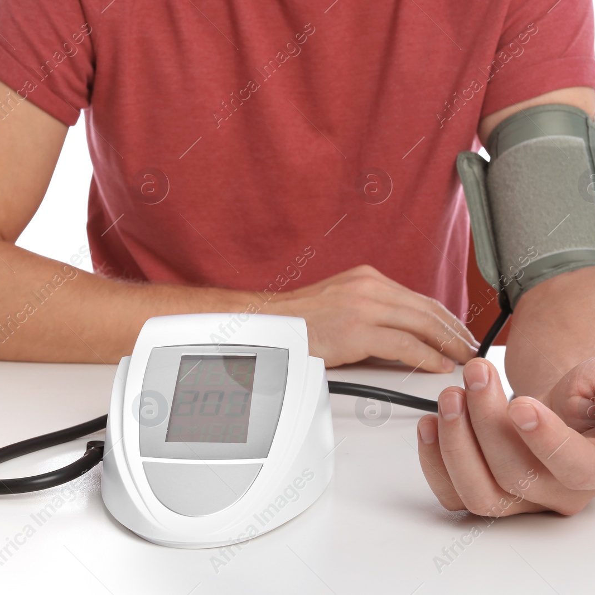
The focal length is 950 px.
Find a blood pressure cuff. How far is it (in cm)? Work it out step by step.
Pixel: (543, 201)
Opposite edges: (511, 309), (552, 104)
Size in the image = √((552 − 511)² + (309 − 104)²) = 209 px
Actual size ≈ 14.5 cm
Distance = focal length × actual size ÷ size in the image = 950 × 14.5 ÷ 209 = 65.9 cm
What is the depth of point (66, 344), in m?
0.654
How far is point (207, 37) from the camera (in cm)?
76.2
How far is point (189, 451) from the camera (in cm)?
44.0
